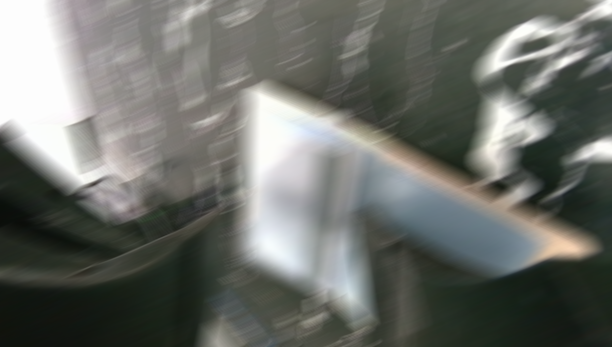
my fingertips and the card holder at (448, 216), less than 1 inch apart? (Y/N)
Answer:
N.
